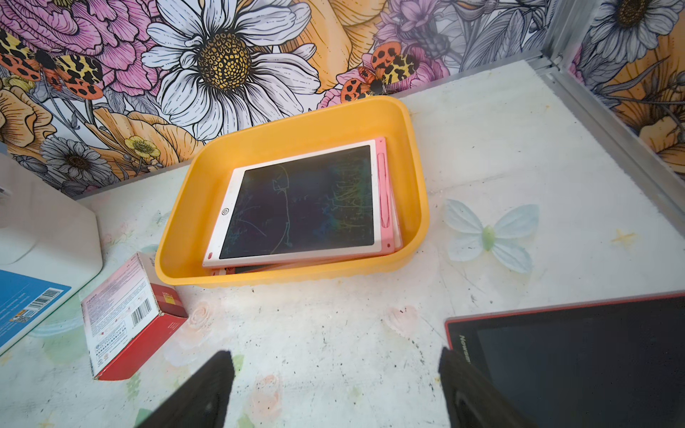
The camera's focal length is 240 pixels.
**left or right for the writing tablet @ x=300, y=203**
left

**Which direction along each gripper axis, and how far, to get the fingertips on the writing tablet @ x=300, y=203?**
left 5.8 centimetres, down 4.9 centimetres and forward 27.7 centimetres

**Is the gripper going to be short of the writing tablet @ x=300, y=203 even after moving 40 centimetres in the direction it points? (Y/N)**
N

